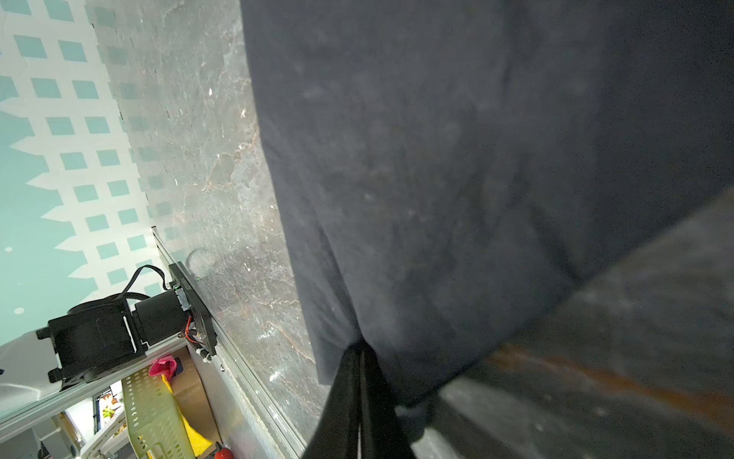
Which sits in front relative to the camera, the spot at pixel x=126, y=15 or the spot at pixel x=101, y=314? Of the spot at pixel x=126, y=15 and the spot at pixel x=101, y=314, the camera is closer to the spot at pixel x=126, y=15.
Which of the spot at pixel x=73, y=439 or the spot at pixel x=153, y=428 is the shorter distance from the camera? Of the two, the spot at pixel x=73, y=439 and the spot at pixel x=153, y=428, the one nearest the camera is the spot at pixel x=153, y=428.
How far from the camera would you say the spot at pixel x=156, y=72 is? In camera coordinates, the spot at pixel x=156, y=72 has a depth of 8.5 in.
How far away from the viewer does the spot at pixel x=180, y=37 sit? The scene depth at the spot at pixel x=180, y=37 is 6.2 in.
